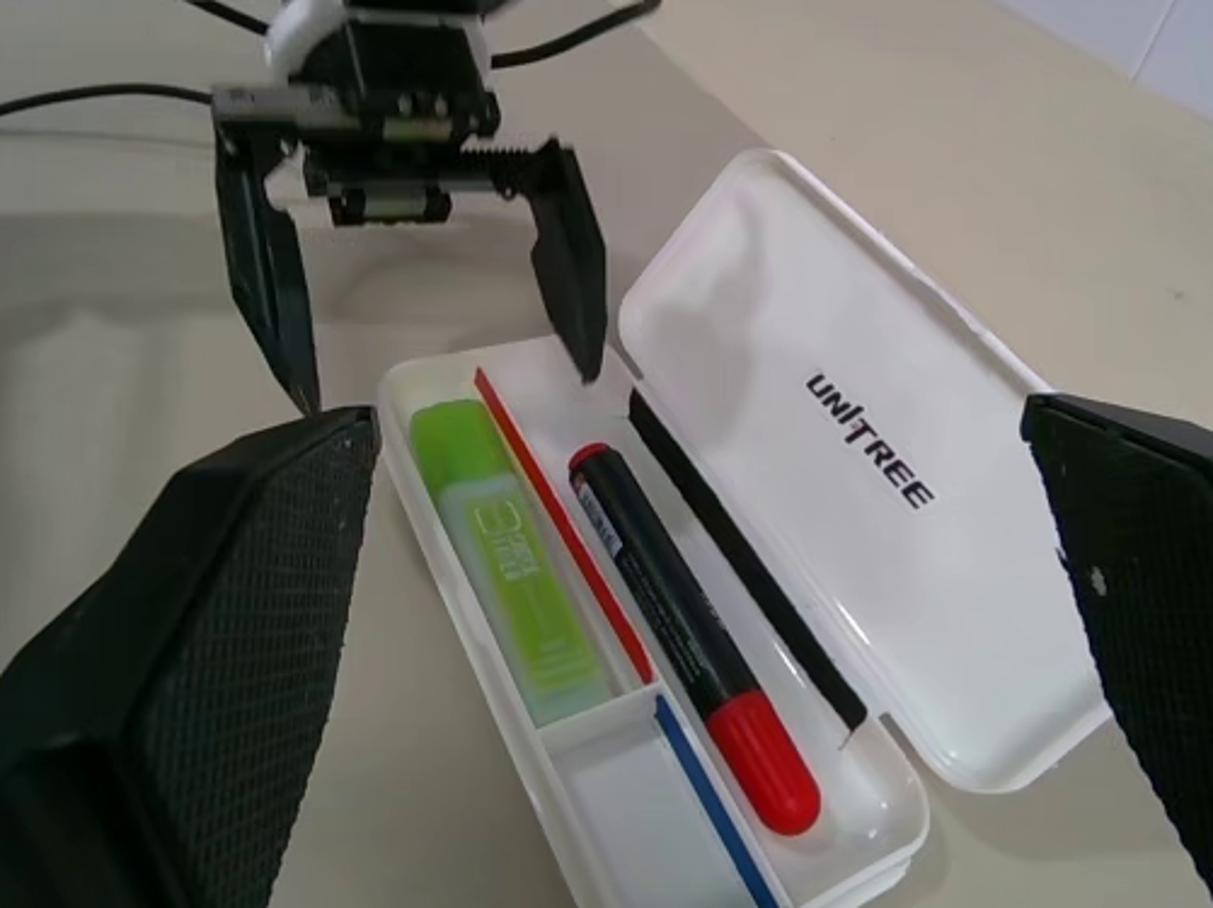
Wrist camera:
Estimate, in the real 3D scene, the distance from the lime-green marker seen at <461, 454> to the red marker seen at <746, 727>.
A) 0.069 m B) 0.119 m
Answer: B)
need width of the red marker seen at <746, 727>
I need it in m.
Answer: 0.017 m
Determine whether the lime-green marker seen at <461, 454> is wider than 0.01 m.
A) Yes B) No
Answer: A)
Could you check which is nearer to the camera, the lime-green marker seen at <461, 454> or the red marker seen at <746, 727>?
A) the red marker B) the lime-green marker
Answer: A)
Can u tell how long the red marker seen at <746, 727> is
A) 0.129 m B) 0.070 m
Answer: A)
